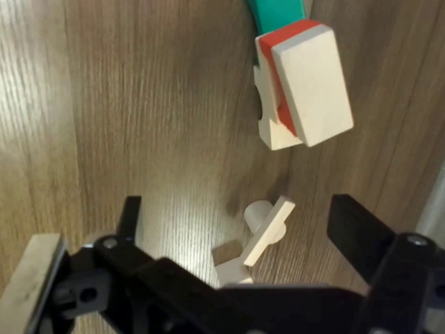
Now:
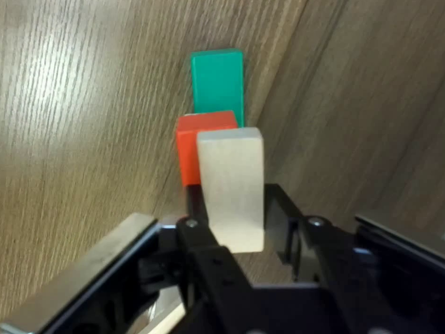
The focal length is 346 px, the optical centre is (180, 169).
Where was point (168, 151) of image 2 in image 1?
[233, 81]
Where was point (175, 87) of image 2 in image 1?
[230, 19]
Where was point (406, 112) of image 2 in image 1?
out of view
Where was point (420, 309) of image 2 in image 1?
on the gripper
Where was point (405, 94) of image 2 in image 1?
out of view
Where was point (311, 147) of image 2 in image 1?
[358, 40]
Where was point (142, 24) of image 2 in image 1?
out of view
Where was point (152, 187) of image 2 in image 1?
[224, 120]
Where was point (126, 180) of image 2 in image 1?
[200, 121]
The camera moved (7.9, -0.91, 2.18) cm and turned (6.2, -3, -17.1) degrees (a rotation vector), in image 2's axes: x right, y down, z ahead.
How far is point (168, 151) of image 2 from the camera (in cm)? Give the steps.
Same point in image 1: (233, 81)
Lens distortion: small
Corrected for the turn = (233, 81) rotated by (-6.2, 3, 17.1) degrees = (268, 140)
Disparity in x = 268 - 168 = 100 px
Pixels from centre = 268 - 180 = 88 px
Depth = (focal length * move right - pixels from centre * move ahead) / disparity = (346 * 7.9 - 88 * 2.18) / 100 = (2733.4 - 191.84) / 100 = 2541.56 / 100 = 25.4 cm
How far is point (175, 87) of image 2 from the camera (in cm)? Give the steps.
Same point in image 1: (230, 19)
Lens distortion: small
Corrected for the turn = (230, 19) rotated by (-6.2, 3, 17.1) degrees = (282, 83)
Disparity in x = 282 - 175 = 107 px
Pixels from centre = 282 - 180 = 102 px
Depth = (focal length * move right - pixels from centre * move ahead) / disparity = (346 * 7.9 - 102 * 2.18) / 107 = (2733.4 - 222.36) / 107 = 2511.04 / 107 = 23.5 cm
